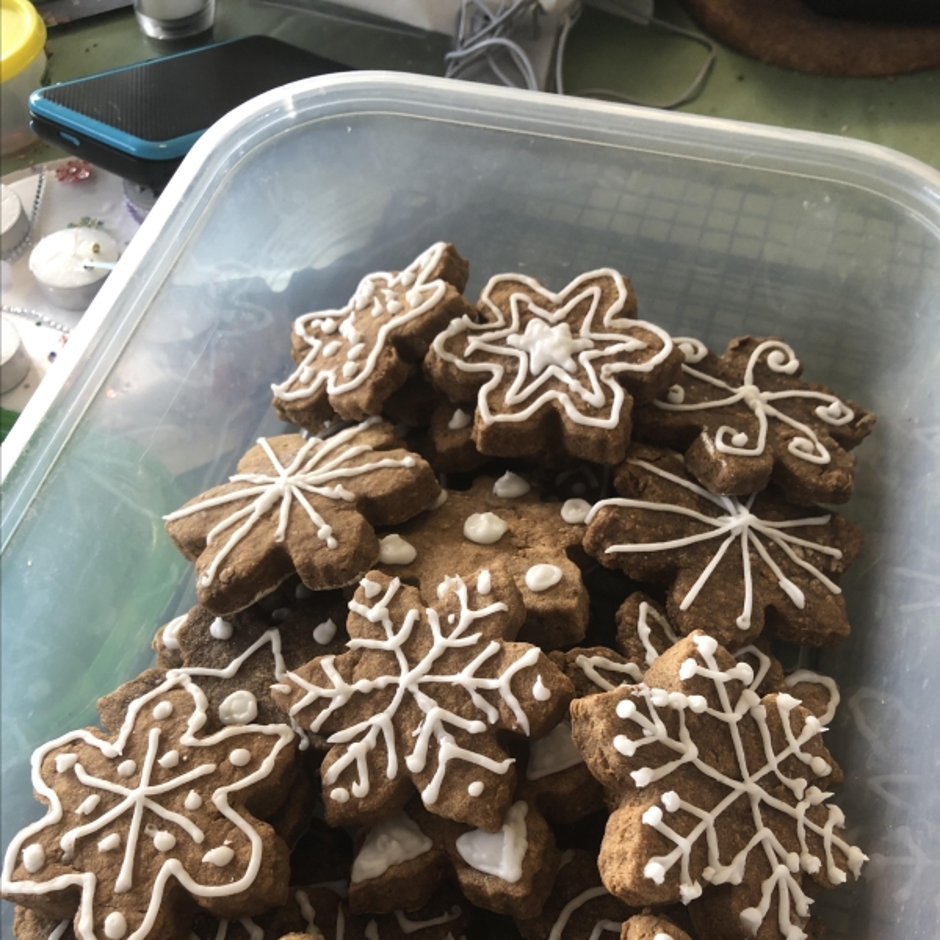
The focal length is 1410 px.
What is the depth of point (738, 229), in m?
0.52
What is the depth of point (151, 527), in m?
0.51
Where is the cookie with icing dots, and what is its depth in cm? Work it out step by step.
Location: (426, 699)
Opposite edges: (323, 777), (524, 614)
Apparent size = sqrt((524 - 323)**2 + (777 - 614)**2) = 259 px
Physical size ~ 7.3 cm
Distance = focal length * physical size / apparent size = 1410 * 7.3 / 259 = 39.7 cm
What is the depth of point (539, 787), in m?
0.40
